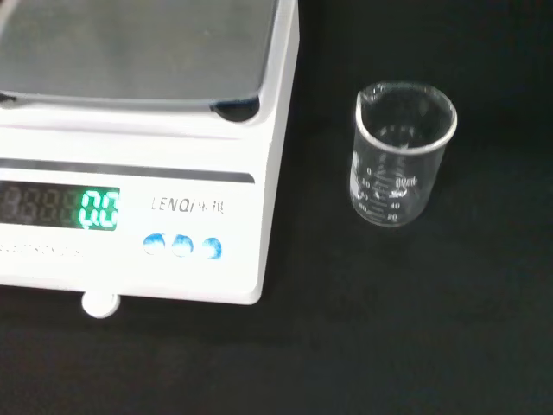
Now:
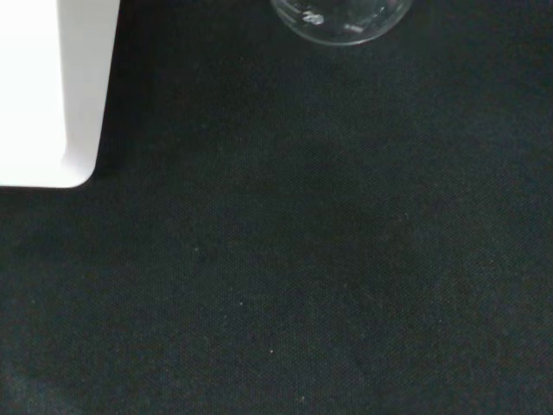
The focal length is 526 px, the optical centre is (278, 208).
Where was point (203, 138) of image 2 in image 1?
[310, 280]
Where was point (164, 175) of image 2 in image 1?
[290, 298]
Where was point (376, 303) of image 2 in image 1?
[403, 372]
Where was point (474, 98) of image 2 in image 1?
[454, 268]
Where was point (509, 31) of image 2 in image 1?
[473, 234]
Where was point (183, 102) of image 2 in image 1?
[300, 261]
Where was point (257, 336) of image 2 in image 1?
[339, 386]
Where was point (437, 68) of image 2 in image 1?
[434, 251]
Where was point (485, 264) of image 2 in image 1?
[461, 356]
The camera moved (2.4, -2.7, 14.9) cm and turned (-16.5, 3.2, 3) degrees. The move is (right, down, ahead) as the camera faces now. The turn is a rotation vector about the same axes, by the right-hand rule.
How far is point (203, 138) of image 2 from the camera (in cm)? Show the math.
In image 1: (310, 280)
Lens distortion: small
Corrected for the turn = (310, 280) rotated by (16.5, -3.2, -3) degrees = (280, 126)
Shift in x = 280 - 203 = 77 px
Pixels from centre = 280 - 278 = 2 px
Depth = (focal length · move right - pixels from centre · move ahead) / shift = (526 · 2.4 - 2 · 14.9) / 77 = (1262.4 - 29.8) / 77 = 1232.6 / 77 = 16.0 cm
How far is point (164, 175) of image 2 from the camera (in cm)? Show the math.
In image 1: (290, 298)
Lens distortion: small
Corrected for the turn = (290, 298) rotated by (16.5, -3.2, -3) degrees = (261, 145)
Shift in x = 261 - 164 = 97 px
Pixels from centre = 261 - 278 = -17 px
Depth = (focal length · move right - pixels from centre · move ahead) / shift = (526 · 2.4 - (-17) · 14.9) / 97 = (1262.4 - (-253.3)) / 97 = 1515.7 / 97 = 15.6 cm
